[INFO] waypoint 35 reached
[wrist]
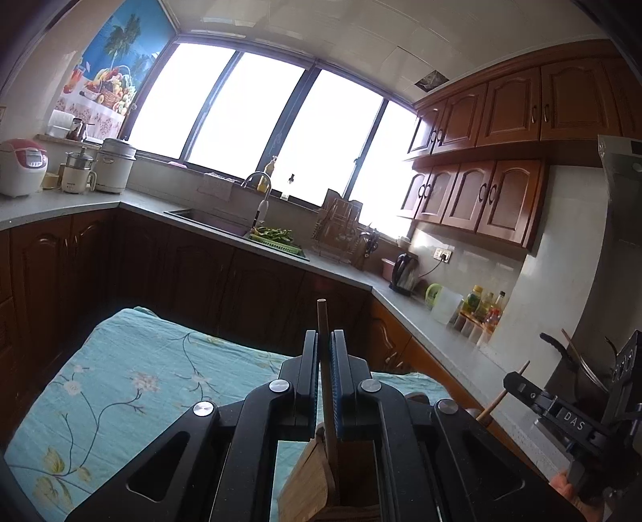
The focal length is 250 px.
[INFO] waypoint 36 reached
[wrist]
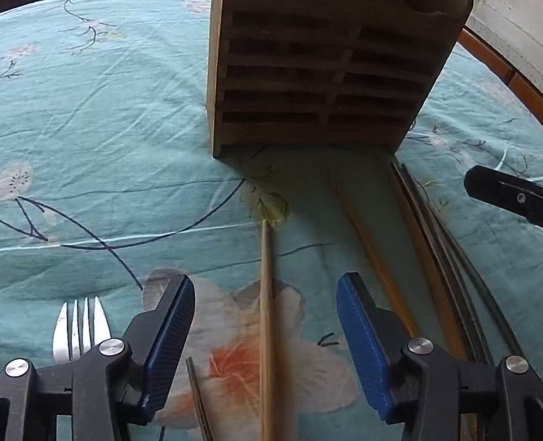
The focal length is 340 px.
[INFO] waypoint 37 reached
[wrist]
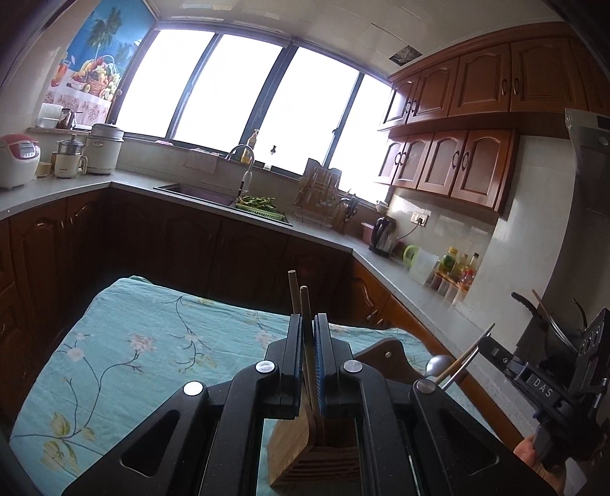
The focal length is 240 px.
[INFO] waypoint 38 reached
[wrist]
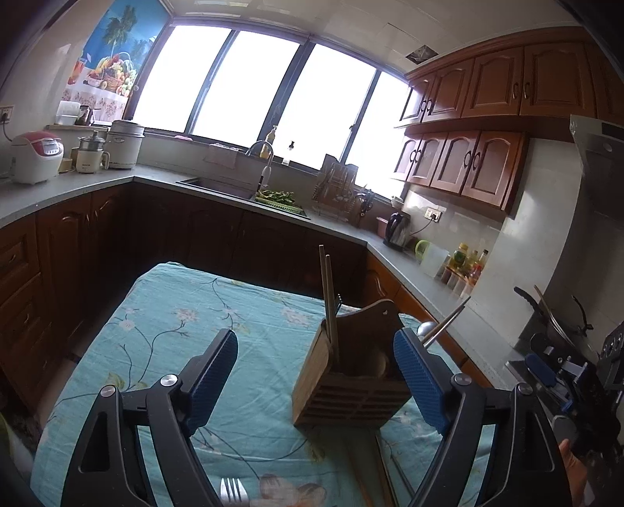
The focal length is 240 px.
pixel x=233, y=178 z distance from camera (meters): 1.60
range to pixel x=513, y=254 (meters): 0.76
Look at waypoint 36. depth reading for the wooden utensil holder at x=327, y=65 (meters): 0.17
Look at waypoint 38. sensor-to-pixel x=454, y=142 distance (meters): 1.15
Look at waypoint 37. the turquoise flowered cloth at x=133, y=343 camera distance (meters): 0.26
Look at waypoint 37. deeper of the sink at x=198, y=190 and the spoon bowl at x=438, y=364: sink
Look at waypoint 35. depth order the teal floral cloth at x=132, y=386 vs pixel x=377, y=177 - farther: pixel x=377, y=177
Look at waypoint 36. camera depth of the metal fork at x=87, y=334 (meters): 0.13
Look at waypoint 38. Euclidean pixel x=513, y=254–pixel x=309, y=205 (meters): 1.36
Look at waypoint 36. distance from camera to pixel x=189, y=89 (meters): 0.25
